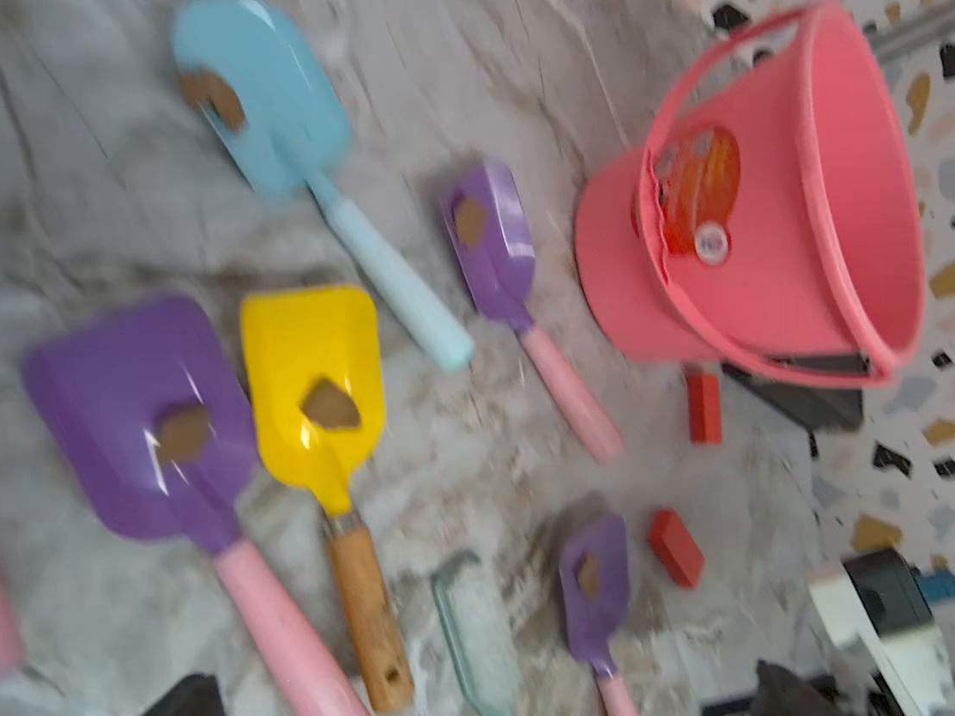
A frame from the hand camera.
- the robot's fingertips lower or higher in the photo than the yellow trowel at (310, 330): lower
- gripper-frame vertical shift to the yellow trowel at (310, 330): down by 0.020 m
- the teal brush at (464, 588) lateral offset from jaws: left by 0.012 m
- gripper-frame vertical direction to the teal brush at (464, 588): down
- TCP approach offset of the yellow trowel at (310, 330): 0.192 m
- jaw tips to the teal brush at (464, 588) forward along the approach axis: 0.180 m
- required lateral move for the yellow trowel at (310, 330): left
